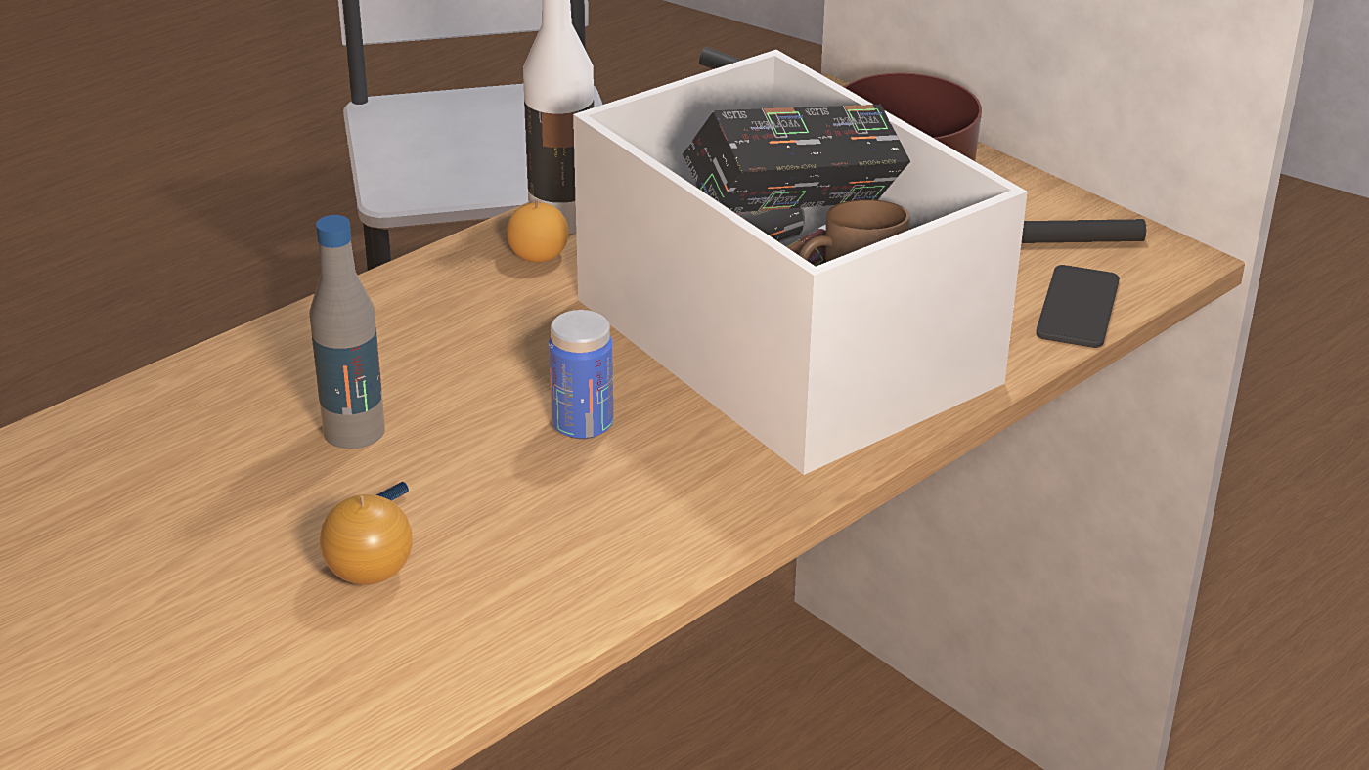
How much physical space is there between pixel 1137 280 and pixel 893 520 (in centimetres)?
76.3

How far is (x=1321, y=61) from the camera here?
412.4cm

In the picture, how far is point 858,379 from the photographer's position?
191.0cm

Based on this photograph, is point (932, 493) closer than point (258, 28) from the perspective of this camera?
Yes

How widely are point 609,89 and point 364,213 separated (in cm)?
147.1

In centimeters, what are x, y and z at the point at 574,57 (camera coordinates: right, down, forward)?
(-11.8, -35.1, 218.9)

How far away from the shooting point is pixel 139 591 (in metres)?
1.782

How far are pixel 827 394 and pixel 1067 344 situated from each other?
13.71 inches

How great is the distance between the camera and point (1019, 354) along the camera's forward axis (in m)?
2.100

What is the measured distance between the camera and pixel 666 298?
6.648 feet

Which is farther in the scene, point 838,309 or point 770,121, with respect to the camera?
point 770,121

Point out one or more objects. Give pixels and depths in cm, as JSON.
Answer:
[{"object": "jar", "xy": [581, 374], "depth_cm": 192.3}, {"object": "phone", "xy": [1078, 306], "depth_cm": 216.1}]

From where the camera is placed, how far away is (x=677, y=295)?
2.008 m

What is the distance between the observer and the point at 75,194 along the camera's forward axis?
417.6 cm

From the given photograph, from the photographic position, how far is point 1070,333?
2.118 m

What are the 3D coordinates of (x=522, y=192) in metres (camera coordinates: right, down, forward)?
(-0.258, -0.308, 3.263)

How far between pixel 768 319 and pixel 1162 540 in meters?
0.847
